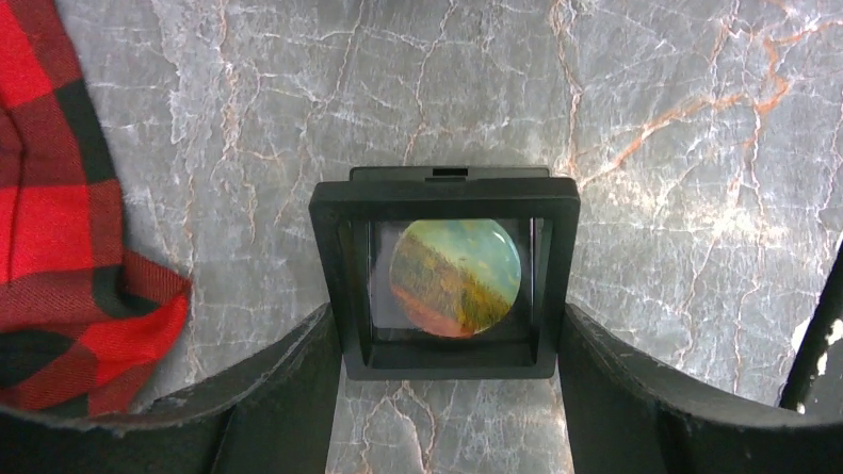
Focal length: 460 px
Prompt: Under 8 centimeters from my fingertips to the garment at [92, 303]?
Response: no

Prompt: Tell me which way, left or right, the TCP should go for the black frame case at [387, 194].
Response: left

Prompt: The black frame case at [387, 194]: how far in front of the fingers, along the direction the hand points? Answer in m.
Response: 0.005

